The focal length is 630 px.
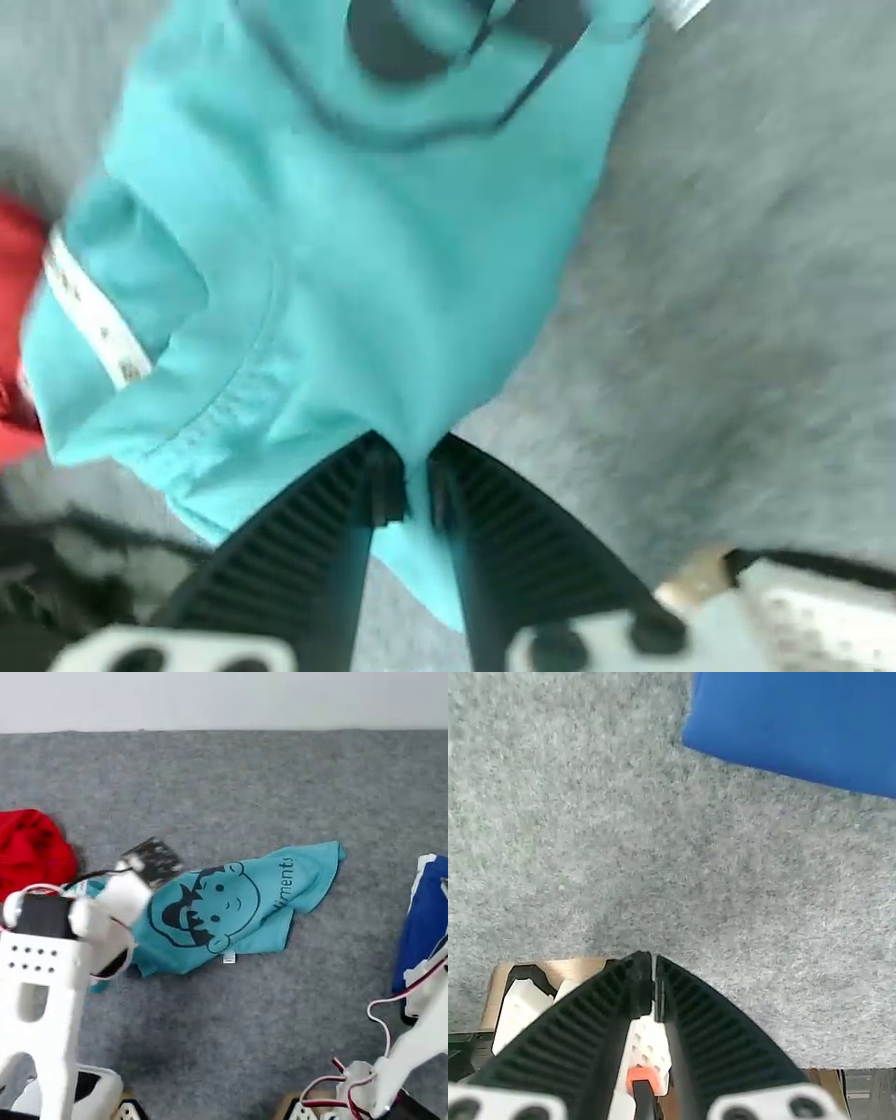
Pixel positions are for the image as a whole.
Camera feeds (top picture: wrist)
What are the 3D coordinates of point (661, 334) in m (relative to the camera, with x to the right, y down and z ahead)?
(0.073, -0.001, 0.215)

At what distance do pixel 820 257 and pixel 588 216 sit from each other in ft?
0.244

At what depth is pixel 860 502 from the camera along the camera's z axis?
221mm

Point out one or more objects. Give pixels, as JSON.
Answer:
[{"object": "teal shirt", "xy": [348, 265]}]

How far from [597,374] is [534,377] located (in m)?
0.022

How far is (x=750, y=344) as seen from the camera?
0.212 meters

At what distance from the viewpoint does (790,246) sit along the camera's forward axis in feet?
0.667

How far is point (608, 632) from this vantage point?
0.076m

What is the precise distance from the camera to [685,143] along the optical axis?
19.9 cm

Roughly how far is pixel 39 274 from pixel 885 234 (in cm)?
27.1

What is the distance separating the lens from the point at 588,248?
0.692ft

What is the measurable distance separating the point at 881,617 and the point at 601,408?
0.386ft

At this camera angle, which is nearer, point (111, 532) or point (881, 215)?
point (881, 215)

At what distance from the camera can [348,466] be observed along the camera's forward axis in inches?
4.54

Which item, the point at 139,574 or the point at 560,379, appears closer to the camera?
the point at 560,379

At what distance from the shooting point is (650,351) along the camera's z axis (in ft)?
0.712

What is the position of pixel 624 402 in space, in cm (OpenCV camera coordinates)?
(6.3, 2.3, 22.3)

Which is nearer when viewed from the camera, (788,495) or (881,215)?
(881,215)
